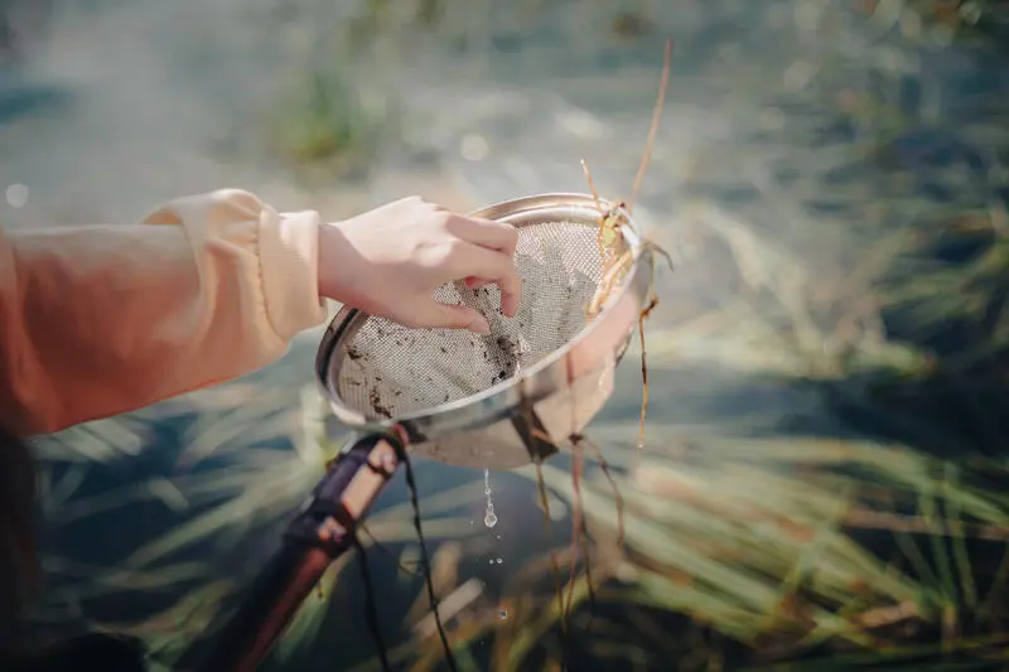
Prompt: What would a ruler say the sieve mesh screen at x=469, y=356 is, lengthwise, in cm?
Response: approximately 17.2 cm

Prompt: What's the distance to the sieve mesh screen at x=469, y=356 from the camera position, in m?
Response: approximately 0.790 m

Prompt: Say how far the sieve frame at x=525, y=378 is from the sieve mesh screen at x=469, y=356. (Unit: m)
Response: approximately 0.176 m

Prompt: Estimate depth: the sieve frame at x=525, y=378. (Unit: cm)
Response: approximately 61.7 cm

